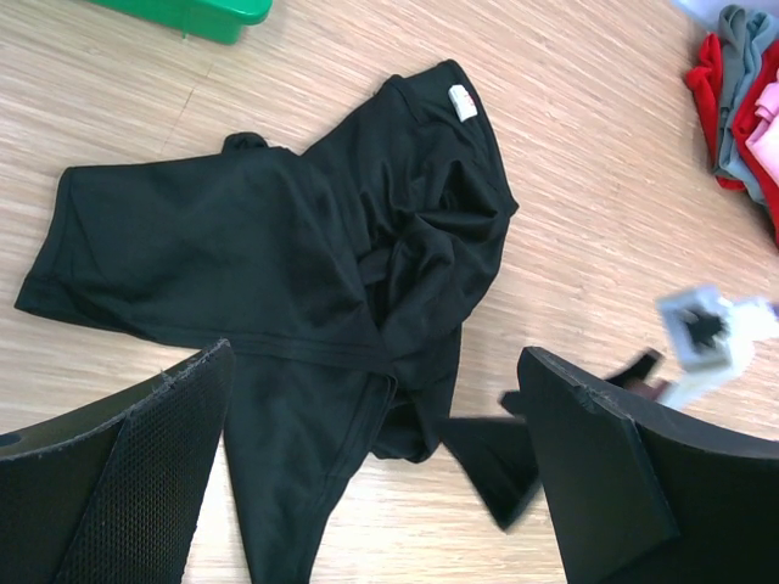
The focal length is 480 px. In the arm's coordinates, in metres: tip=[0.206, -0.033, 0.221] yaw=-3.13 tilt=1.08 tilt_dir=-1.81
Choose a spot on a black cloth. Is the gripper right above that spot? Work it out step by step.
Black cloth: at (342, 258)
Spot straight below the gripper: (257, 358)
Error right in the image ≈ 0.052 m
Error up in the image ≈ 0.071 m
Image right, in the arm's axes = (cos(yaw), sin(yaw)) = (cos(-3.13), sin(-3.13)) = (-1.000, -0.012)
Image up, in the arm's axes = (-sin(yaw), cos(yaw)) = (0.012, -1.000)
Move = error right × image right + error up × image up = 0.052 × (-1.000, -0.012) + 0.071 × (0.012, -1.000) = (-0.051, -0.072) m
Target = tip + move = (0.206, -0.033) + (-0.051, -0.072) = (0.155, -0.105) m
Distance to move = √((-0.051)² + (-0.072)²) = 0.088 m
Lined up (within 0.02 m)? 0.088 ≥ 0.02, so no
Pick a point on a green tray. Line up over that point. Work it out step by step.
Green tray: at (217, 21)
Spot straight below the gripper: (257, 358)
Error right in the image ≈ -0.041 m
Error up in the image ≈ 0.224 m
Image right, in the arm's axes = (cos(yaw), sin(yaw)) = (cos(-3.13), sin(-3.13)) = (-1.000, -0.012)
Image up, in the arm's axes = (-sin(yaw), cos(yaw)) = (0.012, -1.000)
Move = error right × image right + error up × image up = -0.041 × (-1.000, -0.012) + 0.224 × (0.012, -1.000) = (0.044, -0.224) m
Target = tip + move = (0.206, -0.033) + (0.044, -0.224) = (0.250, -0.257) m
Distance to move = √(0.044² + (-0.224)²) = 0.228 m
Lined up already (within 0.02 m)? 0.228 ≥ 0.02, so no
